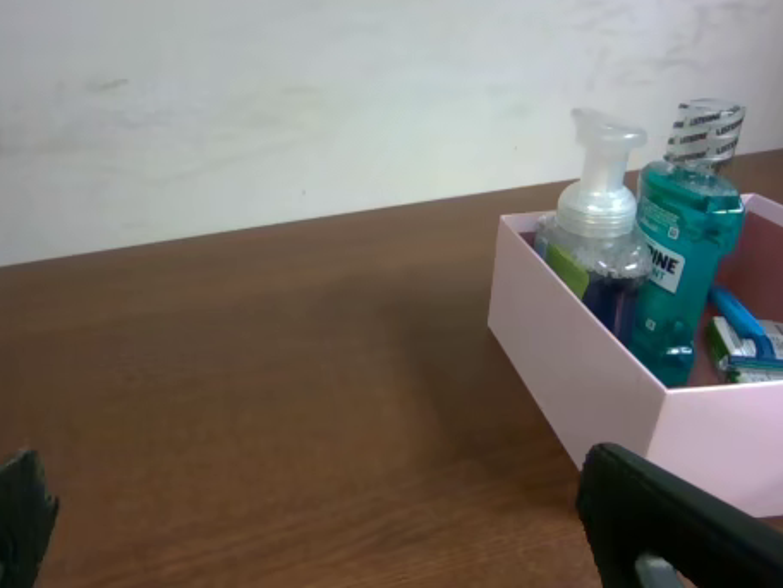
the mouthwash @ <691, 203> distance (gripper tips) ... 31 cm
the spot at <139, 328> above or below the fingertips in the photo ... above
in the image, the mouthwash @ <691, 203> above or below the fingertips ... above
